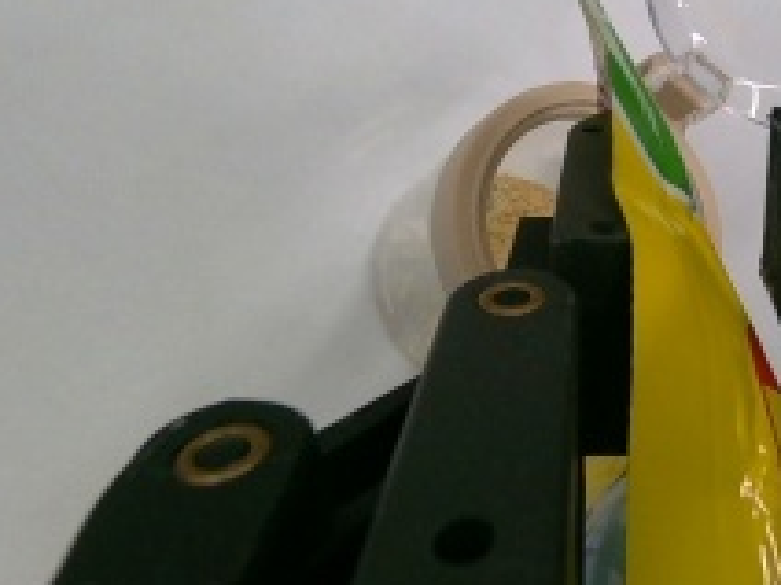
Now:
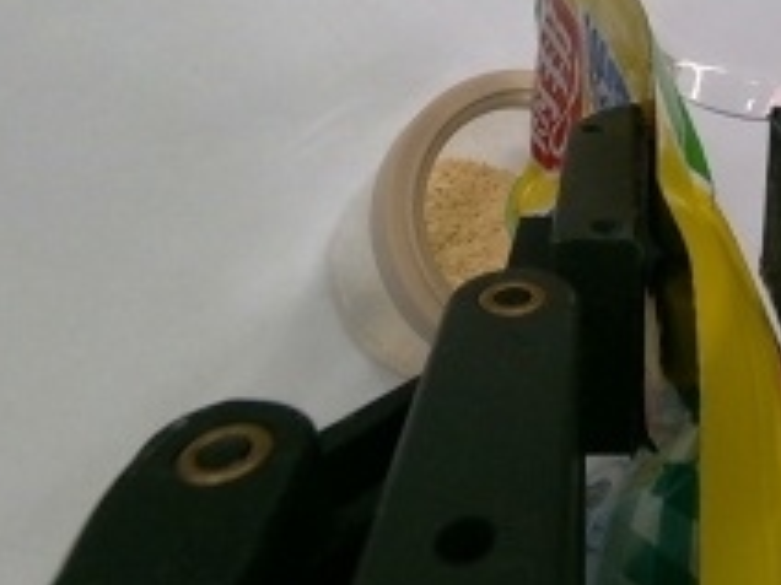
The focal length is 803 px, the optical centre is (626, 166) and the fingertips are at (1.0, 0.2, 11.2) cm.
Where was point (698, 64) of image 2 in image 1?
[755, 82]
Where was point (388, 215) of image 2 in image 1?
[454, 220]
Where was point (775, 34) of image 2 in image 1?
out of view
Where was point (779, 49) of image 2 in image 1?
out of view
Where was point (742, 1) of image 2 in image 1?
out of view
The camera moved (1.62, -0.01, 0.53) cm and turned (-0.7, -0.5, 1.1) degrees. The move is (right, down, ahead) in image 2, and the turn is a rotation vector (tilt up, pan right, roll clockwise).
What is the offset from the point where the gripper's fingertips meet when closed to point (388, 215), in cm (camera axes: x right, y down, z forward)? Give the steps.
Same point in image 1: (454, 220)
Lens distortion: small
Without the rotation = (454, 220) rotated by (0.7, 0.5, -1.1) degrees = (462, 213)
Parallax in x = 462 - 388 = 74 px
Pixels from centre = 462 - 626 = -164 px
Depth = (focal length * move right - pixels from centre * move ahead) / parallax = (803 * 1.62 - (-164) * 0.53) / 74 = (1300.86 - (-86.92)) / 74 = 1387.78 / 74 = 18.8 cm
Right of the camera = (x - centre x) * depth / focal length = (388 - 626) * 18.8 / 803 = -5.6 cm
Down from the camera = (y - centre y) * depth / focal length = (215 - 166) * 18.8 / 803 = 1.1 cm
Offset = (right, down, depth) - fingertips = (-5.6, 1.1, 18.8) - (1.0, 0.2, 11.2) = (-6.6, 0.9, 7.6) cm
Between the fingers? no
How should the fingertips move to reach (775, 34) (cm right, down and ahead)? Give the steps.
Same point in image 1: out of view, so can't triangulate
Depth: about 19.9 cm
Right of the camera = (x - centre x) * depth / focal length = (775 - 626) * 19.9 / 803 = 3.7 cm
Down from the camera = (y - centre y) * depth / focal length = (34 - 166) * 19.9 / 803 = -3.3 cm
Offset = (right, down, depth) - fingertips = (3.7, -3.3, 19.9) - (1.0, 0.2, 11.2) = (2.7, -3.5, 8.7) cm
Between the fingers? no
